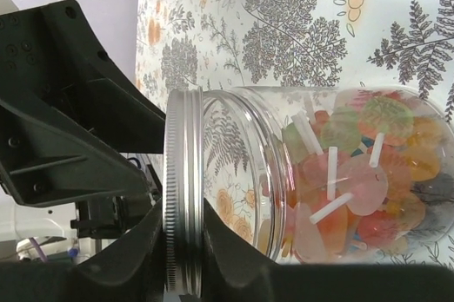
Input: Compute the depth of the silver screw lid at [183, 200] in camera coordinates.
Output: The silver screw lid at [183, 200] sits about 4.1 in away.
